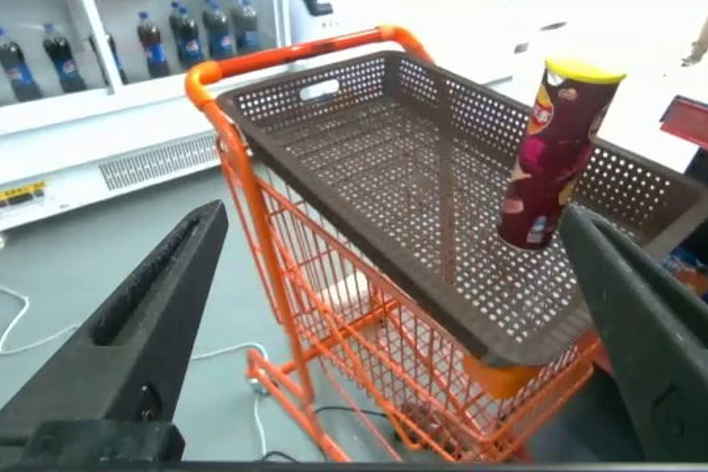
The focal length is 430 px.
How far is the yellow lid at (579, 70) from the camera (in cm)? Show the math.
True size ≈ 6.2 cm
Edges: (545, 62), (620, 81)
Apparent size = √((620 - 545)² + (81 - 62)²) = 77 px
Depth = focal length · true size / apparent size = 430 · 6.2 / 77 = 34.6 cm
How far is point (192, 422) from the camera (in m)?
1.076
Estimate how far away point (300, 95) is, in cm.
65.3
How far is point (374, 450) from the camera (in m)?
1.012
